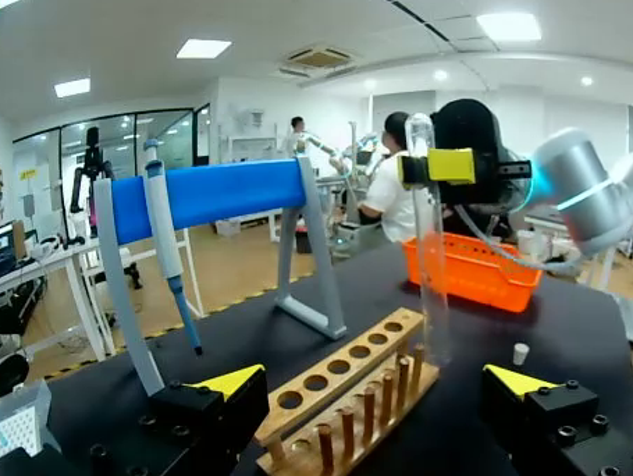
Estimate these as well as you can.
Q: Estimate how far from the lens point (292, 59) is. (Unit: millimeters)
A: around 3777 mm
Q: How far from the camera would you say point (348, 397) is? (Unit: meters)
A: around 0.298 m
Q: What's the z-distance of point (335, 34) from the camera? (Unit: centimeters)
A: around 296.9 cm
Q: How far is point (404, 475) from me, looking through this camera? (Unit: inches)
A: around 7.9 in
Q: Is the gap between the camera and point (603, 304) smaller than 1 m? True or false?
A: true
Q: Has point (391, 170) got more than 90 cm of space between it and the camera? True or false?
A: true
